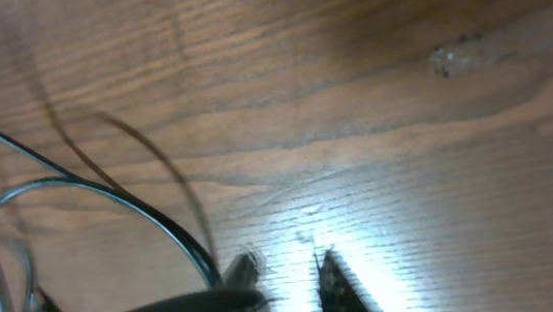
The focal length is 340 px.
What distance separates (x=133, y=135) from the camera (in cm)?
21.4

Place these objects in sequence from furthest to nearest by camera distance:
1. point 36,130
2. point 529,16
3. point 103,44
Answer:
point 36,130 → point 103,44 → point 529,16

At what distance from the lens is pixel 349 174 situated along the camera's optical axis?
18.3cm

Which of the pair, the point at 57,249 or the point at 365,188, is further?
the point at 57,249

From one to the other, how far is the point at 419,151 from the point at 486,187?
3.8cm

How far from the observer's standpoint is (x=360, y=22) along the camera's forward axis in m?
0.167

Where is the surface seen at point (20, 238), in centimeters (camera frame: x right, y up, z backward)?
(-19.7, -6.3, -25.7)

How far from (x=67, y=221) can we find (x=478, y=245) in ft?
0.875

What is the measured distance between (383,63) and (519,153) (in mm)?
79

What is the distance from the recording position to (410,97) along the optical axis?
16.8cm

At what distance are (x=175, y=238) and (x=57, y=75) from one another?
5.15 inches

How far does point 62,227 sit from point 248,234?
0.473 feet

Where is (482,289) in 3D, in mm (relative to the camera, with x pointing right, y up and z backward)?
(111, -72, -175)

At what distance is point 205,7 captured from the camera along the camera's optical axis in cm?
18.7

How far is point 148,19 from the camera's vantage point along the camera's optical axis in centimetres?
19.7

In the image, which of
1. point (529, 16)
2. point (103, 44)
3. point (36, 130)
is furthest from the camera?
point (36, 130)

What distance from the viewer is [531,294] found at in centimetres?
16.9

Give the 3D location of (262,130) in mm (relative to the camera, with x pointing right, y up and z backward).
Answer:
(-8, 14, -191)

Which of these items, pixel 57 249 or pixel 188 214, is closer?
pixel 188 214

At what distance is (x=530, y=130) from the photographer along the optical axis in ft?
0.513

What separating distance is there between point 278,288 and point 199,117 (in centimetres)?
11.6

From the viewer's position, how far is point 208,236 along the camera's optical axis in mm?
213
